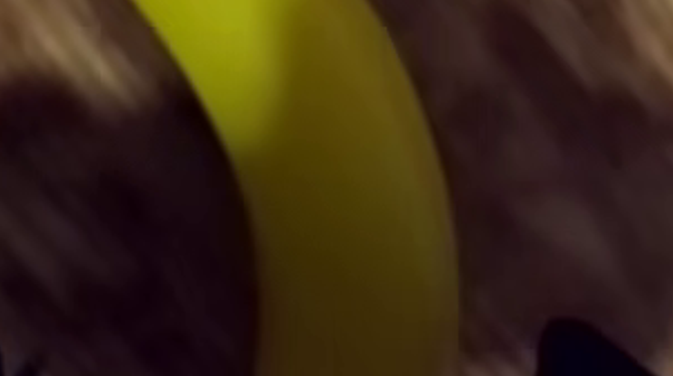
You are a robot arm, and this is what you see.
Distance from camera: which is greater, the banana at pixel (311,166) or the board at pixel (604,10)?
board

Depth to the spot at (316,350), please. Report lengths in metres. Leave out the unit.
0.129

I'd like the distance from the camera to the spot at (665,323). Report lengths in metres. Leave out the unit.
0.161

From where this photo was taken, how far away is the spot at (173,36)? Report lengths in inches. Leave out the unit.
4.7

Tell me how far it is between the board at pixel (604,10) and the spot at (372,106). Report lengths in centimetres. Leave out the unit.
5.5

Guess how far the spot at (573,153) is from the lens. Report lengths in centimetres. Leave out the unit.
15.4

